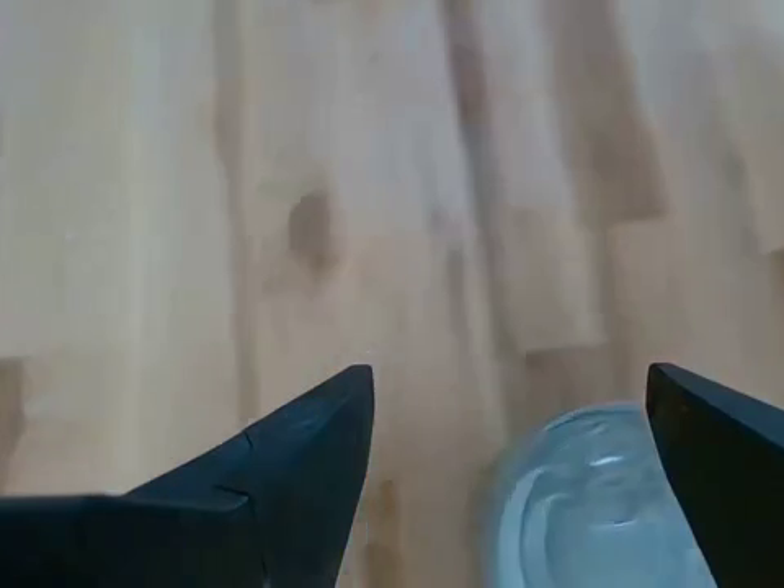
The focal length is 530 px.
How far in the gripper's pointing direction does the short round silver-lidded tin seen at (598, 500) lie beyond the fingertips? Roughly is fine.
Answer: That'd be 0.04 meters.
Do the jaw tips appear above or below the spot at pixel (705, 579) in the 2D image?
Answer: In the 2D image, the jaw tips are above the spot at pixel (705, 579).
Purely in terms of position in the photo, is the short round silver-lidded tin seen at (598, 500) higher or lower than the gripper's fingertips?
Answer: The short round silver-lidded tin seen at (598, 500) is lower in the photo.
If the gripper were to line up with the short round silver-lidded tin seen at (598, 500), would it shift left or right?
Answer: My answer: right.
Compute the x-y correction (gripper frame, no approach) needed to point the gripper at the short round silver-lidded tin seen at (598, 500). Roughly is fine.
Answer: It's 0.03 meters to the right and 0.06 meters down in the gripper's frame.
